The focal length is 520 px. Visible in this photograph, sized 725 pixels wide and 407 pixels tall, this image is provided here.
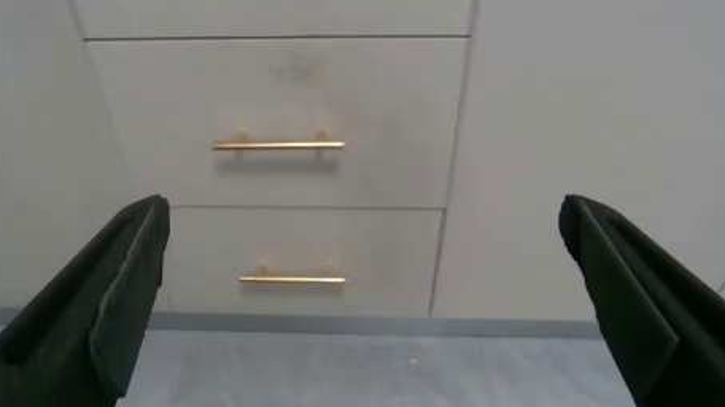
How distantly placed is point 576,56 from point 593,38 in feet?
0.073

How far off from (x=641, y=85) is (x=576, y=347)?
43.0cm

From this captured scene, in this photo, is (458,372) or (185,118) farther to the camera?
(458,372)

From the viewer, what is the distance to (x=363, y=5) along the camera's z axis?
0.523 metres

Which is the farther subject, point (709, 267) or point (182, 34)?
point (709, 267)

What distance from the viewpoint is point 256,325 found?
84.9cm

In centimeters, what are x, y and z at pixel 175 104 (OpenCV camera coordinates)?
(-21.4, -11.3, 58.8)

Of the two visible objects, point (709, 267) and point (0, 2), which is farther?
point (709, 267)

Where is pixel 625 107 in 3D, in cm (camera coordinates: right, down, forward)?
(29.1, -10.6, 60.3)

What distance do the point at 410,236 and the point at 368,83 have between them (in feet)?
0.770

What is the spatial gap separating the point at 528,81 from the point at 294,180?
0.963ft

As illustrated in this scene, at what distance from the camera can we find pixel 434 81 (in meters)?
0.576

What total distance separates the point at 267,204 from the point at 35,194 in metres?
0.319

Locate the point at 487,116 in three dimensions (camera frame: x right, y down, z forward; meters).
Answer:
(0.140, -0.098, 0.608)

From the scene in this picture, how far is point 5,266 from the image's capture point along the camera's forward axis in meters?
0.783

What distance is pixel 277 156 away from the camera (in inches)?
24.97

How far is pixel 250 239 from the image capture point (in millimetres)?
727

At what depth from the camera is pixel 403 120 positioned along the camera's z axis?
23.84 inches

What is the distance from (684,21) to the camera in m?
0.541

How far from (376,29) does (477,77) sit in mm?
123

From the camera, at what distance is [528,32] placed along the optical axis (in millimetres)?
546
